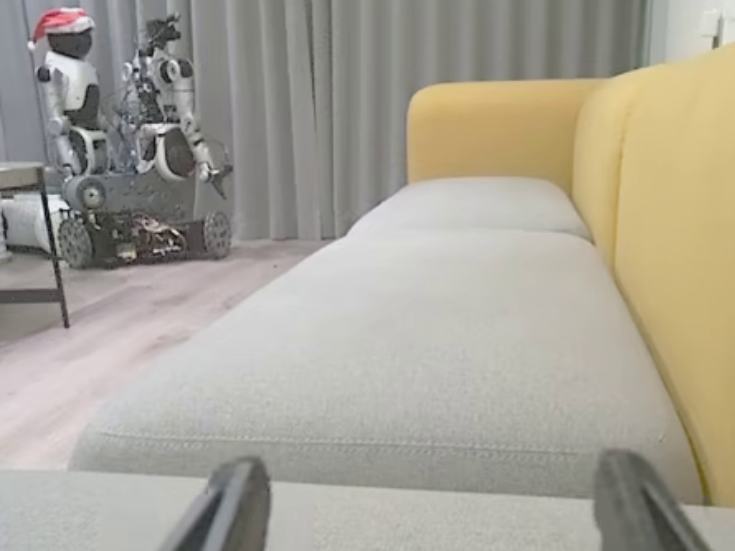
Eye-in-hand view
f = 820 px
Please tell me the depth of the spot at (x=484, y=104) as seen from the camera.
2.954 m

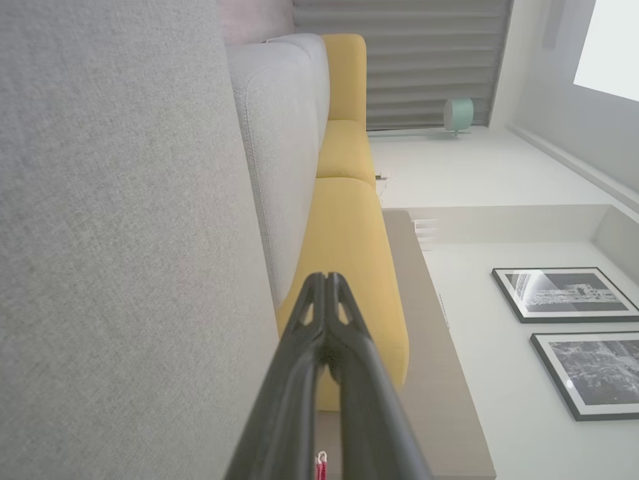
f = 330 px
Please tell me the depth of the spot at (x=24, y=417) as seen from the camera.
0.126 m

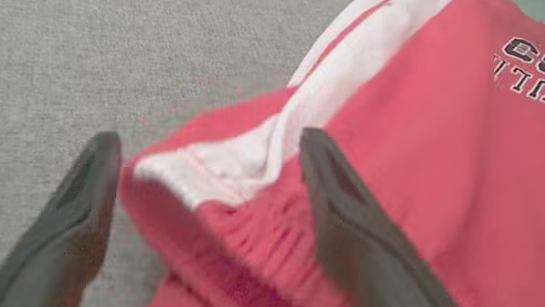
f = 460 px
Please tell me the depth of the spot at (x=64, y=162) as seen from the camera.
0.138 m

